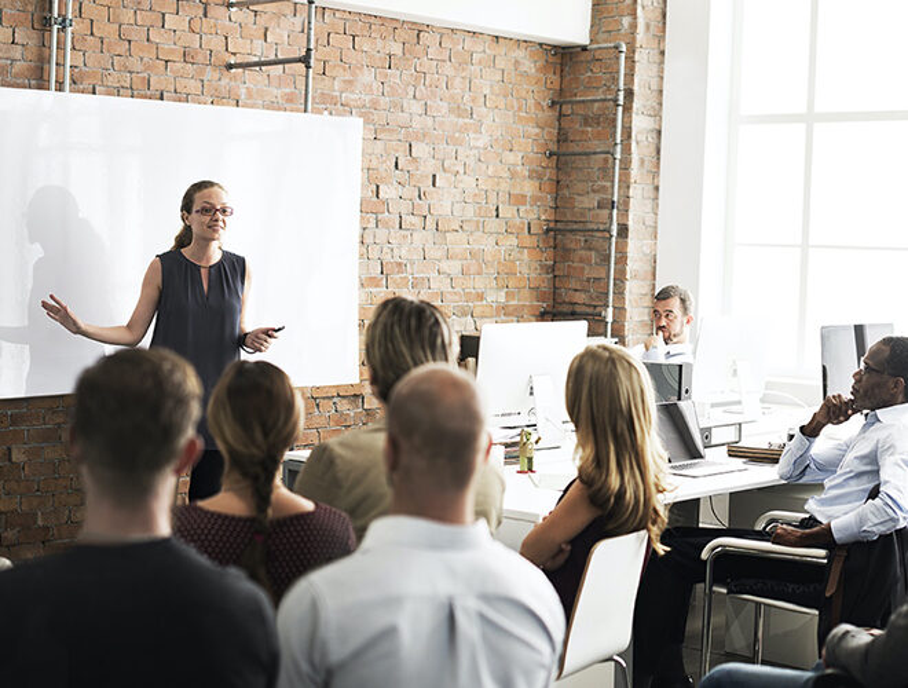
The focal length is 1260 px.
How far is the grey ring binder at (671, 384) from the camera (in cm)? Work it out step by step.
Edges: (644, 364), (692, 364)
Real span ≈ 20.7 cm
Span in the image = 692 - 644 = 48 px
Distance = focal length × real span / span in the image = 1260 × 20.7 / 48 = 543.4 cm
